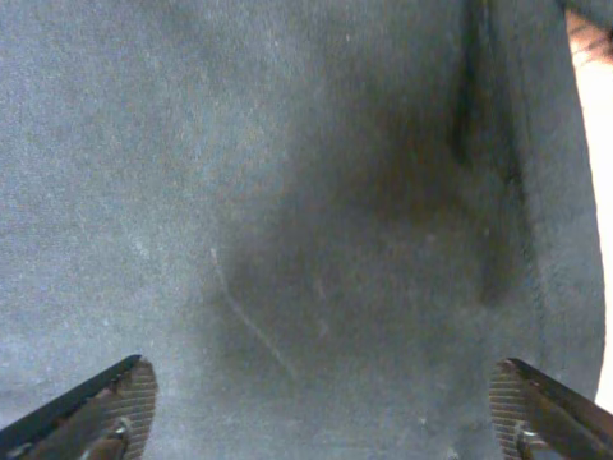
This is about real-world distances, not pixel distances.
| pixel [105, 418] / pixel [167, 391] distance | 0.09 meters |
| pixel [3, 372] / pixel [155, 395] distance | 0.11 meters |
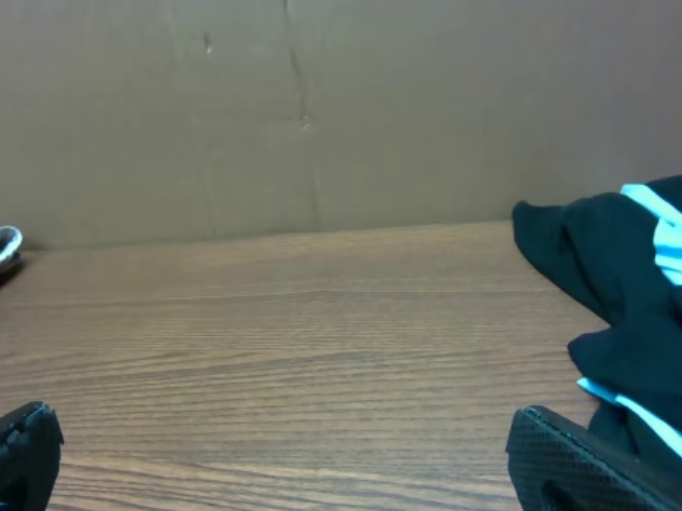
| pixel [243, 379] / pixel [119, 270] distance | 0.31 meters |
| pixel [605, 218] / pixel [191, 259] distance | 0.46 meters |
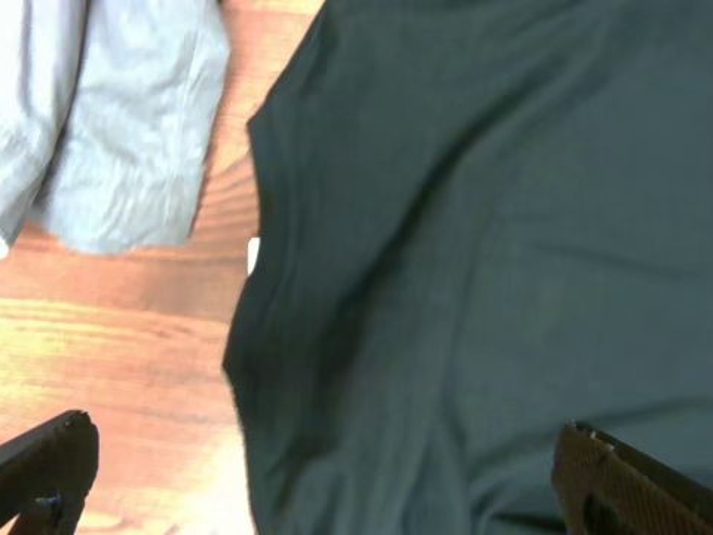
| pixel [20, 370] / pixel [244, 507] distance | 0.19 meters |
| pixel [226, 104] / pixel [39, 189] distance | 0.13 meters |
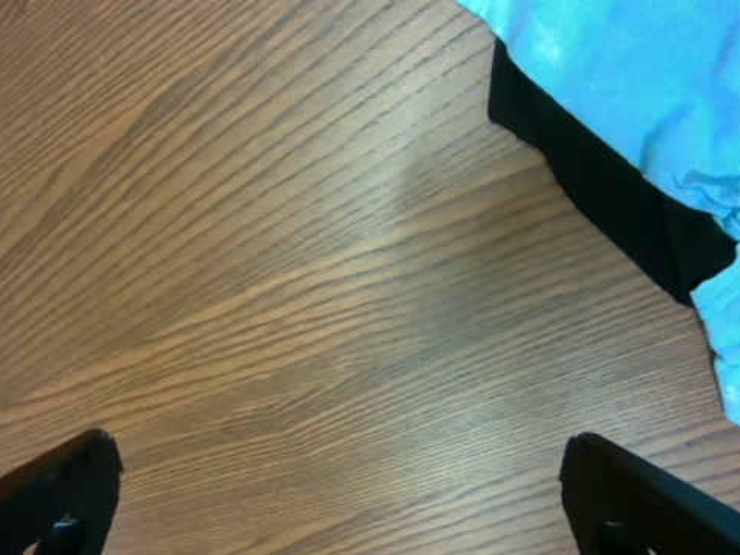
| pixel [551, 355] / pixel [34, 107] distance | 0.33 meters |
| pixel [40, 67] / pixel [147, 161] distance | 0.08 meters |
